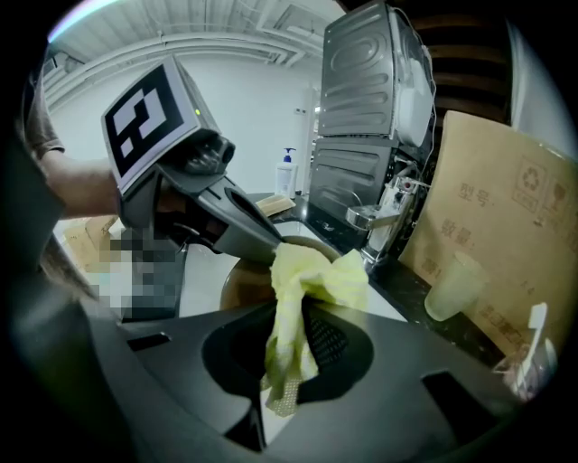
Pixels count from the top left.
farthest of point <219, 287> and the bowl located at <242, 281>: point <219, 287>
